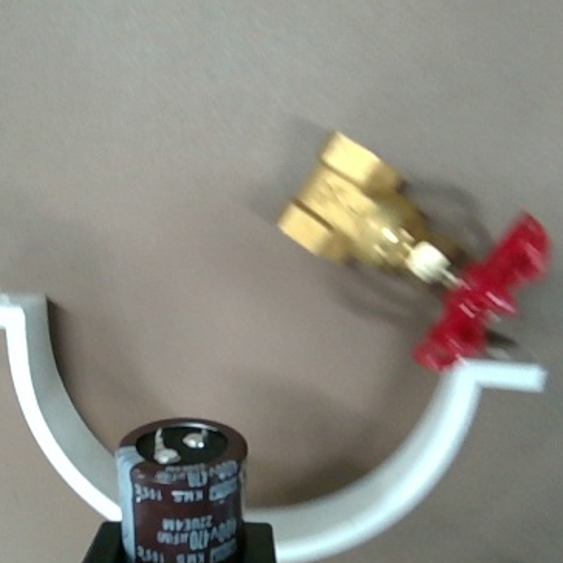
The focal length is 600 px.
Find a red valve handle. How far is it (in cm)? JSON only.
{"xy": [483, 297], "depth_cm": 15.8}
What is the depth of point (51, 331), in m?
0.236
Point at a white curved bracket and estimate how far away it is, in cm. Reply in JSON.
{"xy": [317, 529], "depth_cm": 21.8}
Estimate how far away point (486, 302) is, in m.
0.159
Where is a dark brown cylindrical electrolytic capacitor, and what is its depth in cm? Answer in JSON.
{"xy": [180, 467], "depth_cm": 13.1}
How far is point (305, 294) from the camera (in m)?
0.212
